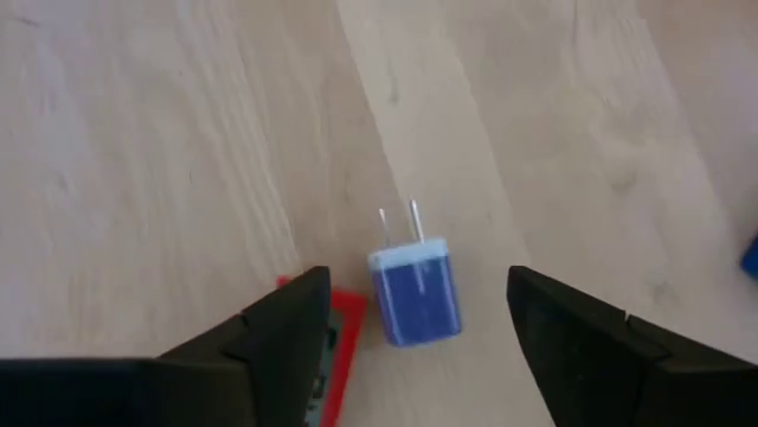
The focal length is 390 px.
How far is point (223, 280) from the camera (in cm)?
15.9
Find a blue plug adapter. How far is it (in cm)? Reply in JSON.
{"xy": [413, 294], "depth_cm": 13.5}
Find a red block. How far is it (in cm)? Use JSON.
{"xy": [334, 355], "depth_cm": 14.5}
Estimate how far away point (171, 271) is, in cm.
15.9
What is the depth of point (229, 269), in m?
0.160
